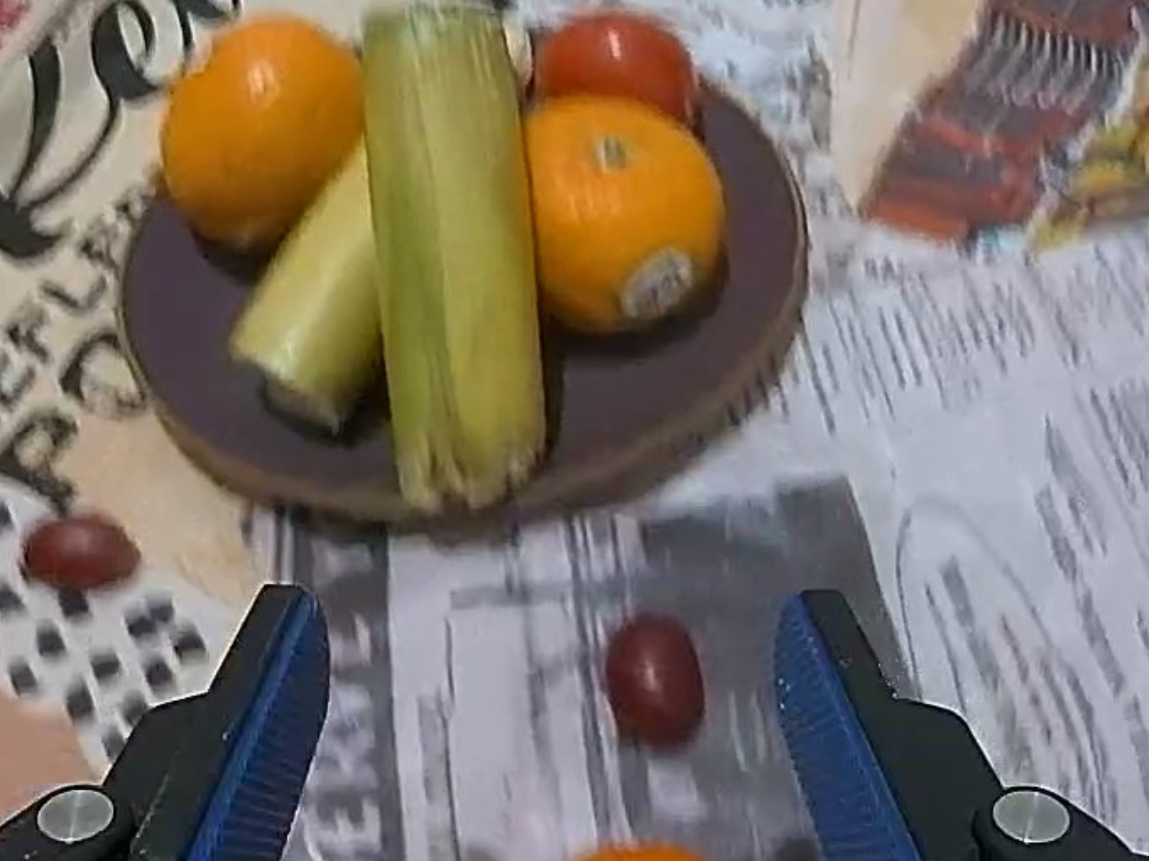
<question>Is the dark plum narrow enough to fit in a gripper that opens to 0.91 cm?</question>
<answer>No.</answer>
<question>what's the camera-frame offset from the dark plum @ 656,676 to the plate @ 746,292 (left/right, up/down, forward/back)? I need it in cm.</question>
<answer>3.0 cm to the right, 8.2 cm up, 6.6 cm forward.</answer>
